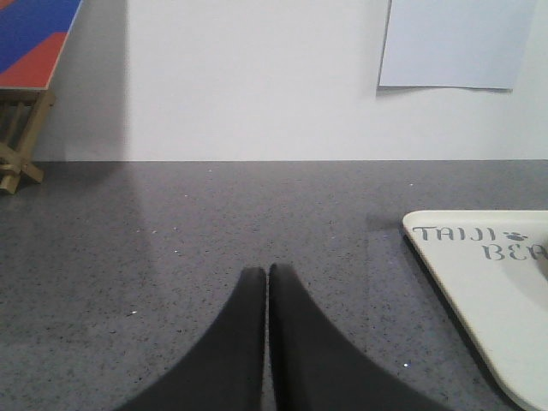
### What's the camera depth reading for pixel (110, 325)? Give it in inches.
roughly 11.9 in

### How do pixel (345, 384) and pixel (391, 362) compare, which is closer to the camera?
pixel (345, 384)

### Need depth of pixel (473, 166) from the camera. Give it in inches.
roughly 24.8 in

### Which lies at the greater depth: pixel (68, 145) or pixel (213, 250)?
pixel (68, 145)

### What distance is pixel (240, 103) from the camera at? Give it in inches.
roughly 24.5 in

